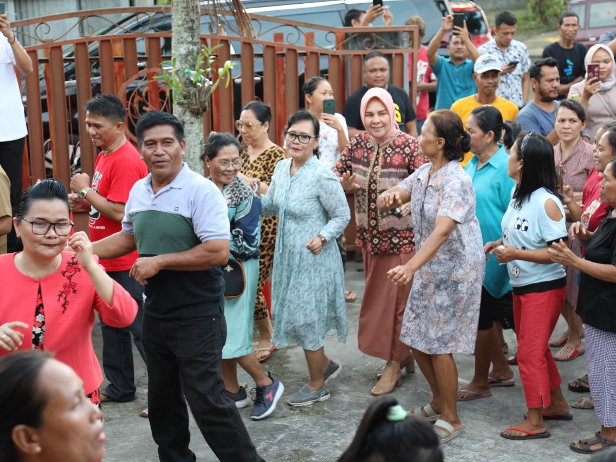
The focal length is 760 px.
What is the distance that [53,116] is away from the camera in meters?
6.72

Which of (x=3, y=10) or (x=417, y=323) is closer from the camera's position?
(x=417, y=323)

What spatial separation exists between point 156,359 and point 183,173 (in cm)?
95

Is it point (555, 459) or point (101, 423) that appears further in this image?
point (555, 459)

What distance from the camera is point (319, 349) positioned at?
4.94 metres

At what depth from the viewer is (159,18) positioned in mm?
6947

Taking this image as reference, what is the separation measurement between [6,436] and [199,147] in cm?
398

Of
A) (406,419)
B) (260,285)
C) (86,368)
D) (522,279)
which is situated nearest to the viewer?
(406,419)

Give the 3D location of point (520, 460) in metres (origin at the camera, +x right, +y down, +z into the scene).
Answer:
(1.17, 1.25, 4.12)

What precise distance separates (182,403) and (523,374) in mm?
1961

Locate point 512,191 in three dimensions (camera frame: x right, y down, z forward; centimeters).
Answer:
(132, -26, 486)

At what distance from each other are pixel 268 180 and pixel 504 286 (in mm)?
1861

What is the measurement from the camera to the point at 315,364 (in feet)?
16.3

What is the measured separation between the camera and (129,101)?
21.9 feet

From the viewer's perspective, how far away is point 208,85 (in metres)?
5.59

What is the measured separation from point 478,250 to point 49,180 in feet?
7.90

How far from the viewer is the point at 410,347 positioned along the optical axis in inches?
184

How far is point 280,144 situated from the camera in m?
7.40

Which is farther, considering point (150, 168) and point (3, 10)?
point (3, 10)

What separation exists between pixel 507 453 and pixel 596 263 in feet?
3.82

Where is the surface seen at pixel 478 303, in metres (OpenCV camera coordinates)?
(1.00, 0.42, 4.43)

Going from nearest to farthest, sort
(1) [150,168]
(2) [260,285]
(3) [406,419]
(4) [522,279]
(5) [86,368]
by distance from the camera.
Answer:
(3) [406,419]
(5) [86,368]
(1) [150,168]
(4) [522,279]
(2) [260,285]

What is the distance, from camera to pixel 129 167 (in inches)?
190
